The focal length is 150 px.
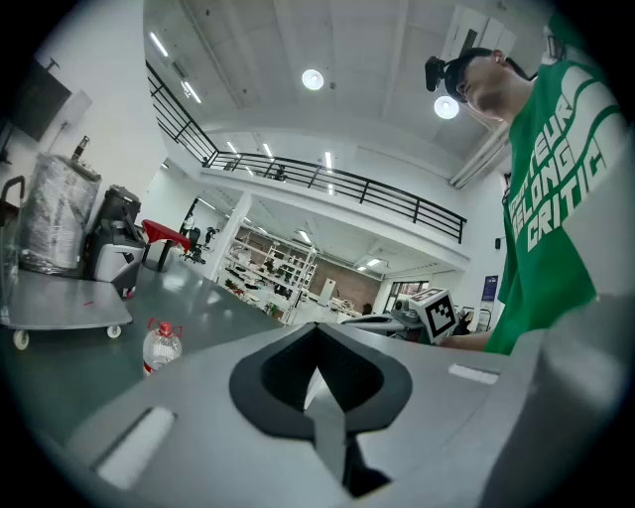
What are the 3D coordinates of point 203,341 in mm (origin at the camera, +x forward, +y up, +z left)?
(1268, -982, 1227)

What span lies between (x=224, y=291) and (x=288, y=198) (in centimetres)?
259.9

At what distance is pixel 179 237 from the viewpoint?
7.193ft

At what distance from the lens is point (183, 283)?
2326 mm

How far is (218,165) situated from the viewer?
416.4cm

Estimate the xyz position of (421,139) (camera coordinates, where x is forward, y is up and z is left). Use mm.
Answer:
(3167, 3208, -2973)

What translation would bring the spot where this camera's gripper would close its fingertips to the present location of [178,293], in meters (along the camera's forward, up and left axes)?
(1.778, -0.619, 2.256)

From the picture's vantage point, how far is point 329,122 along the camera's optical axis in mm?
3692

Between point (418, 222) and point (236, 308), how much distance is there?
4.497 m

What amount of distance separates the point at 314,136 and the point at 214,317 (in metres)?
5.228

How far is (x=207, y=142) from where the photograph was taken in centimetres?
394.3

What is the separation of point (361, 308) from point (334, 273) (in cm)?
235.6

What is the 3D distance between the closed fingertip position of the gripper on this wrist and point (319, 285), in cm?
797.5

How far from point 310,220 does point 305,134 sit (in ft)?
9.319

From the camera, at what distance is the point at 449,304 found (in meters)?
0.190

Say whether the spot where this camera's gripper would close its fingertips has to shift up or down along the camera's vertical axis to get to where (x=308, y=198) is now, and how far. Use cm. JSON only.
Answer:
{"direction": "up", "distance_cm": 121.1}

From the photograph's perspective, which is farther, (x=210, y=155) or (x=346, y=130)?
(x=210, y=155)

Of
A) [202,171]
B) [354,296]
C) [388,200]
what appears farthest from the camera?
[354,296]

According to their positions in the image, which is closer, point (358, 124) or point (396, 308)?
point (396, 308)

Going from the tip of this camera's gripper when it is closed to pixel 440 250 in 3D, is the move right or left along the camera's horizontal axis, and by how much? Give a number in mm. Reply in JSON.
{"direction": "right", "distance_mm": 2670}

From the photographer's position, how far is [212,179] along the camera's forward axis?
3.755 m

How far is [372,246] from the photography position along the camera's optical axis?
4353 mm

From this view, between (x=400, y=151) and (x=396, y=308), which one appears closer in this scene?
(x=396, y=308)

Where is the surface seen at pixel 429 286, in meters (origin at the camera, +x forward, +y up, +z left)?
(3.712, -0.997, -3.256)

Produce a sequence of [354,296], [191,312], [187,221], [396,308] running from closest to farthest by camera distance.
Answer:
[396,308] → [191,312] → [187,221] → [354,296]

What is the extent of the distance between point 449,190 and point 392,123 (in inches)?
100.78

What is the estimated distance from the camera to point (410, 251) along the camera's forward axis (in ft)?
10.066
